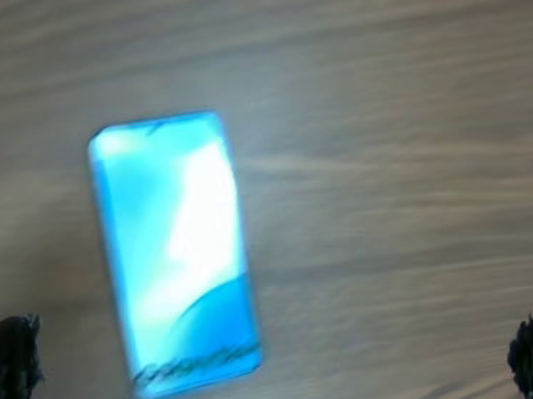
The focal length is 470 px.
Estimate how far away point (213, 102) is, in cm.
29.9
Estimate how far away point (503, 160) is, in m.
0.341
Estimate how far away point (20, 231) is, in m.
0.267
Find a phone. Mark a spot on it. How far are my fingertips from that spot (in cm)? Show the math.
Where the fingertips would meet: pixel (258, 344), depth ≈ 9.5 cm
Phone: pixel (157, 157), depth ≈ 28.0 cm
Forward = object depth − fingertip depth = 28.0 − 9.5 = 18.5 cm
Right of the fingertips ≈ -6.2 cm
Down from the fingertips ≈ -4.6 cm
Total distance = √(forward² + right² + down²) = √(18.5² + (-6.2)² + (-4.6)²) = 20.0 cm
